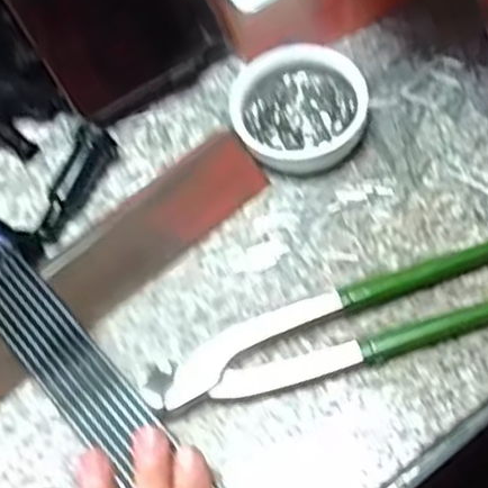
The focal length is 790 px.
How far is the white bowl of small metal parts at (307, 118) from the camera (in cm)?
43.4
